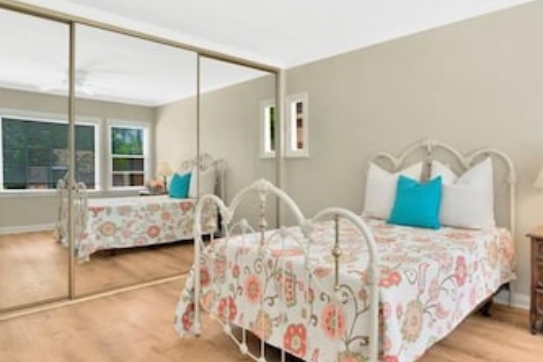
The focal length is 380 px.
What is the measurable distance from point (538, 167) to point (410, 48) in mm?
1604

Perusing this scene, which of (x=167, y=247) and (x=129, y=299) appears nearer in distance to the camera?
(x=129, y=299)

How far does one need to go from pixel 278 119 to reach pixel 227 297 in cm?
299

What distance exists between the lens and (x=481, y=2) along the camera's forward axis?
2.99 metres

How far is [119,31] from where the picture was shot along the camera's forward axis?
3509 millimetres

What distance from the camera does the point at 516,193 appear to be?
2.91m

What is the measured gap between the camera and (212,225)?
7.89 feet

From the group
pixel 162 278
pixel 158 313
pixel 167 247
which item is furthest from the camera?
pixel 167 247

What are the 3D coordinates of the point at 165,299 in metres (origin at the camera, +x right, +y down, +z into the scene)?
(-0.88, 1.00, 3.39)

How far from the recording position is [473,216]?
283 centimetres

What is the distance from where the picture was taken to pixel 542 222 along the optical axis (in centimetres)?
279

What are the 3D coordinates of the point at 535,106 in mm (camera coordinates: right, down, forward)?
(2092, -590, 2790)

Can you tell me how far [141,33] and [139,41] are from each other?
0.08 meters

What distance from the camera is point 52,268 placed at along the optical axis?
3.77 m

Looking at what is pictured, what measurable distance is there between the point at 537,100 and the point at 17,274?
470 cm

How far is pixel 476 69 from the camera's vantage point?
311 centimetres

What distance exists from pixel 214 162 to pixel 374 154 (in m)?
1.76

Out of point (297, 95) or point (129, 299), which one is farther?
point (297, 95)

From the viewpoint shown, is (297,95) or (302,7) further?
(297,95)

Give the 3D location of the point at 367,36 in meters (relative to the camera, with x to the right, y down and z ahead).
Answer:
(1.04, -1.54, 3.88)

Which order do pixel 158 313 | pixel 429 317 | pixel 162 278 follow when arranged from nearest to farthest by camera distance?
pixel 429 317 → pixel 158 313 → pixel 162 278

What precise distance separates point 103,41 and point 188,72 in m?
0.86

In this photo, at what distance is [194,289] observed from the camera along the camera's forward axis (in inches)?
101
